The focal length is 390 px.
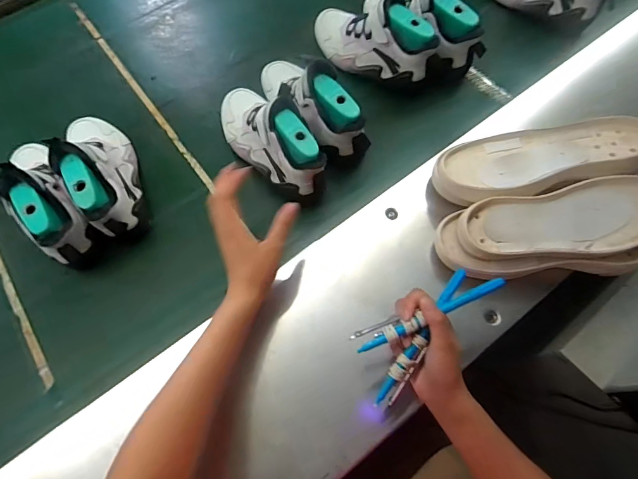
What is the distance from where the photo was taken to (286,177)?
0.537 m

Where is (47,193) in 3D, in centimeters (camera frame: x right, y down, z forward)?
(-34.2, -5.8, 49.4)

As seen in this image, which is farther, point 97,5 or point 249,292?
point 97,5

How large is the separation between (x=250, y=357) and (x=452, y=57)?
0.536 m

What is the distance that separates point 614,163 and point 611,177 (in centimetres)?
1.8

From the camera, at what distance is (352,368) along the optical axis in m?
0.459

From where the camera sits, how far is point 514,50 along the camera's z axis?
72.8cm

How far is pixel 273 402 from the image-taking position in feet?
1.500

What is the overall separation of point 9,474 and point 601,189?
0.753 metres

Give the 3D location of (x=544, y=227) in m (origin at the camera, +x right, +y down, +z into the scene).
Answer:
(0.267, -0.014, 0.466)

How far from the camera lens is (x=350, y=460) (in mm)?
421

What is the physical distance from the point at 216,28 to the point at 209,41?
0.106ft

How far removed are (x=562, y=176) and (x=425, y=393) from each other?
31.2cm

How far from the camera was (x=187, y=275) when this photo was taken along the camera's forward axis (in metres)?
0.552

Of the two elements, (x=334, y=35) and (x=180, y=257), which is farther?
(x=334, y=35)

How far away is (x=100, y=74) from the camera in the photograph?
0.707 m

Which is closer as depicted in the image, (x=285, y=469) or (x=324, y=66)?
(x=285, y=469)

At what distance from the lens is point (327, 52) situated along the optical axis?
67.6 centimetres

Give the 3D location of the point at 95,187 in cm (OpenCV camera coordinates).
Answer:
(-27.8, -6.4, 48.9)

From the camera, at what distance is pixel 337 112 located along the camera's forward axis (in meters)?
0.513

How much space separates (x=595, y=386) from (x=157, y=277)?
589 mm

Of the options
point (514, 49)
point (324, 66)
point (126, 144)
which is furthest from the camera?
point (514, 49)

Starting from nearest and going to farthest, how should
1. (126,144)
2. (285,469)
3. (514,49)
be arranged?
(285,469) < (126,144) < (514,49)
